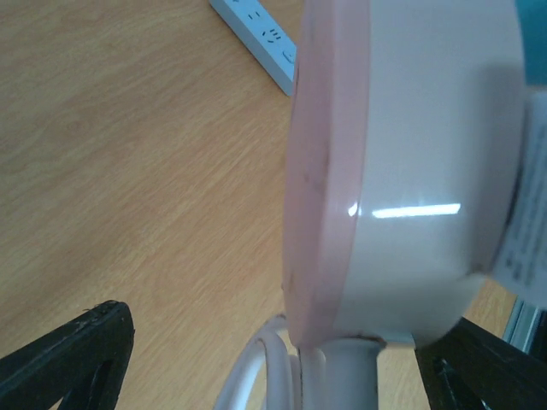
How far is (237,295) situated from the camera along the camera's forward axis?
0.328m

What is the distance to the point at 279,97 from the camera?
426 millimetres

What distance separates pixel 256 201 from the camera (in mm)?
368

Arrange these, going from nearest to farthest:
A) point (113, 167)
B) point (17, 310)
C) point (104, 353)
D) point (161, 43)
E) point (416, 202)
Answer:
point (416, 202) → point (104, 353) → point (17, 310) → point (113, 167) → point (161, 43)

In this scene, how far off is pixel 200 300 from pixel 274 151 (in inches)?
7.36

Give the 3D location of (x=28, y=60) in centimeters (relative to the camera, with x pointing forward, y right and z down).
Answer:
(33.6, -24.6, -14.4)

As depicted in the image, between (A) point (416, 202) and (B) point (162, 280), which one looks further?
(B) point (162, 280)

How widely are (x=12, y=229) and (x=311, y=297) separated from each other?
323mm

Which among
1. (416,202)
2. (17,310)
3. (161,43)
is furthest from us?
(161,43)

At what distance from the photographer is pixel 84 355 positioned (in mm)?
72

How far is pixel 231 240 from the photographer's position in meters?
0.344

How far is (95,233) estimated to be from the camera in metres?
0.304

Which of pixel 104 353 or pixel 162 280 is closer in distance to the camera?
pixel 104 353

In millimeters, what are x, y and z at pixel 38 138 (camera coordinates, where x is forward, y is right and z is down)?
(315, -220, -61)

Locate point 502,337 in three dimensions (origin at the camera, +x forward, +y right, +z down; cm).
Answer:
(42.0, 29.4, 17.2)

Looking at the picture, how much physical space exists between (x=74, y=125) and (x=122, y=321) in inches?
12.11

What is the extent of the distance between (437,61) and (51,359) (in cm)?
8.2

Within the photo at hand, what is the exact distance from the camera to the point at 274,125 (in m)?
0.409

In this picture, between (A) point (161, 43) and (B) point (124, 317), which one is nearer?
(B) point (124, 317)

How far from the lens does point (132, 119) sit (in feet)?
1.155

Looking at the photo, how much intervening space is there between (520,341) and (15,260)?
56.7 cm

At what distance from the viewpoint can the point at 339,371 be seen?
0.063m

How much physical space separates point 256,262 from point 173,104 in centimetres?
19.8
